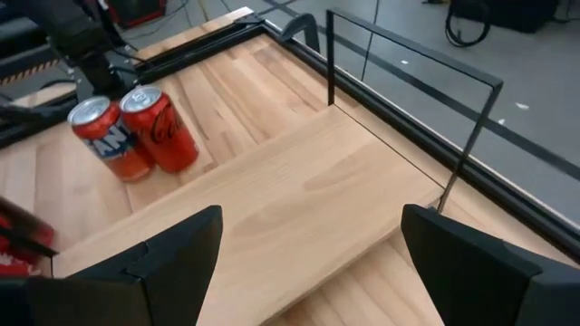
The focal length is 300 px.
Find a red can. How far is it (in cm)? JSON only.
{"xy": [151, 118], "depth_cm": 37.5}
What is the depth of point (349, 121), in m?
0.401
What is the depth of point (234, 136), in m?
0.486
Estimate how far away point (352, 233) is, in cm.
29.9
